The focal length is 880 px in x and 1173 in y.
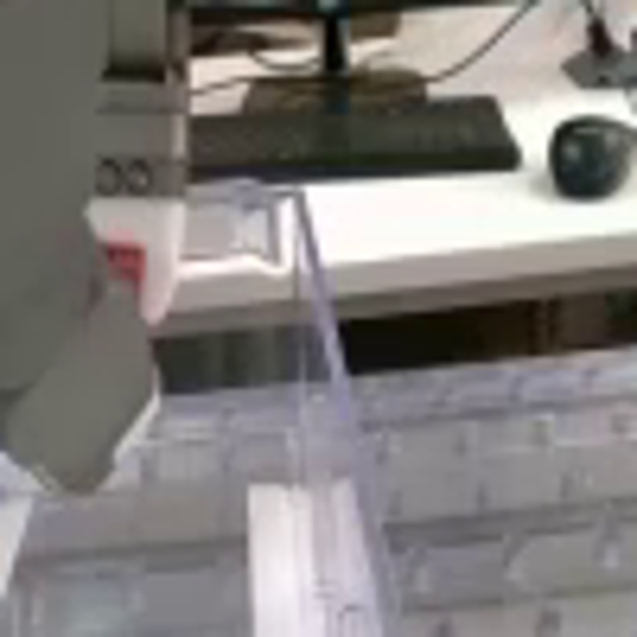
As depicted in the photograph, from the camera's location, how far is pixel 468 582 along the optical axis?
0.23 meters

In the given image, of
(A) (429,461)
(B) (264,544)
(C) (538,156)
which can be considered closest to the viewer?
(B) (264,544)

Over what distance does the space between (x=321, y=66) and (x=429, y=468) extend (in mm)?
790

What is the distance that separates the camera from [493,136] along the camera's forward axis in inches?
30.26

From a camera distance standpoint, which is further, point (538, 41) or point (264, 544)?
point (538, 41)

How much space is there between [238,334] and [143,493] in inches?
1.96

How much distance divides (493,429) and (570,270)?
1.150 ft

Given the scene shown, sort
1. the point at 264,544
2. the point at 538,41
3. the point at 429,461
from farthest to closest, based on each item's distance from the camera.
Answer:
the point at 538,41, the point at 429,461, the point at 264,544

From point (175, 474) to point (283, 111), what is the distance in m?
0.65

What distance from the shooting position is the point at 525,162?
752 millimetres

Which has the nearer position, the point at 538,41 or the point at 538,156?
the point at 538,156

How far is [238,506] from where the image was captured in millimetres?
248

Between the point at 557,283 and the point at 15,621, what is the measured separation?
473 mm

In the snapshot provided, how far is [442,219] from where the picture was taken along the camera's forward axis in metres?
0.66

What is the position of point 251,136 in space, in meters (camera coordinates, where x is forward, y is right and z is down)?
(0.815, -0.064, -0.129)

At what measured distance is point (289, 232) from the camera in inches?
10.20

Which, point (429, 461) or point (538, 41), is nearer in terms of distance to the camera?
point (429, 461)

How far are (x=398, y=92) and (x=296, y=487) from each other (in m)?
0.72

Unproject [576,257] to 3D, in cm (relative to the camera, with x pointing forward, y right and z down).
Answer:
(61.0, 17.6, -3.2)

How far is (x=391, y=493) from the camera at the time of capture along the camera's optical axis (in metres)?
0.26

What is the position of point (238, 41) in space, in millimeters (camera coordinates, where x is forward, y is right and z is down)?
(1225, -114, -299)

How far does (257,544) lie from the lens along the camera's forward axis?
23.1 centimetres

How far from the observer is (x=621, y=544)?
0.24 m
